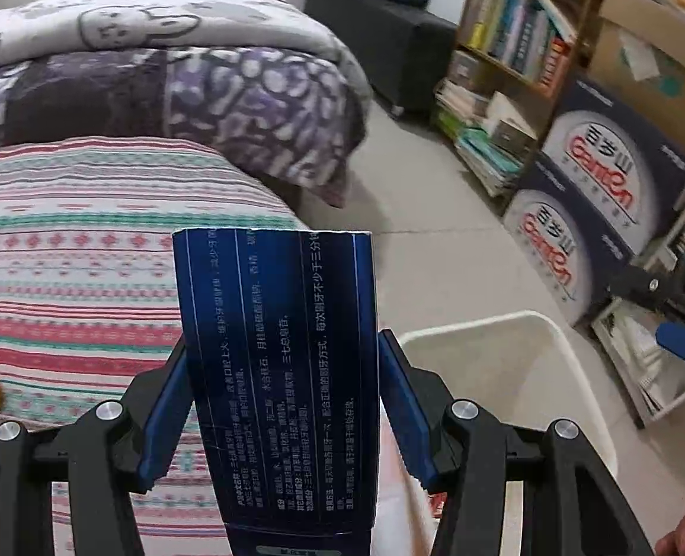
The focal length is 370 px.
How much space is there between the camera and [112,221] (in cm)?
29.5

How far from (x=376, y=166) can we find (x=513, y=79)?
532 millimetres

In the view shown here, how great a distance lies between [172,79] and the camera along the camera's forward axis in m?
0.409

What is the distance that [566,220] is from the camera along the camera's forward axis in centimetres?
74.0

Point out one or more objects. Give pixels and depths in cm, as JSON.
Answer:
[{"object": "striped patterned cloth", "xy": [57, 272], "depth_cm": 24.9}, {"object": "bed", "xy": [87, 82], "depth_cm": 35.9}, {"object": "white trash bin", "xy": [562, 366], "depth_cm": 33.6}, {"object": "tall dark blue box", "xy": [279, 390], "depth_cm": 10.0}]

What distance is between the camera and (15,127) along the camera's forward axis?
332 millimetres

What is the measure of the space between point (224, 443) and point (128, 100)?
19.06 inches

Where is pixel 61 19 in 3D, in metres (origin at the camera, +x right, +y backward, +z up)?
(-0.447, -0.349, 0.426)

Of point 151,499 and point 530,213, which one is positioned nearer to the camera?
point 151,499

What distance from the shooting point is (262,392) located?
10.0 cm

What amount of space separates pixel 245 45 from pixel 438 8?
1451 millimetres

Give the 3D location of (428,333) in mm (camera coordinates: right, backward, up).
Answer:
(75, -306, -47)

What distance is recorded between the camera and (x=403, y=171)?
101.0 centimetres

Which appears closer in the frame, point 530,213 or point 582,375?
point 582,375

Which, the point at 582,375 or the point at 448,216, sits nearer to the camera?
the point at 582,375

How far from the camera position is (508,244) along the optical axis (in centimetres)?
89.2

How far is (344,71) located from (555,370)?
0.546m

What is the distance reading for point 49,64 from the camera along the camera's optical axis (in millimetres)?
350
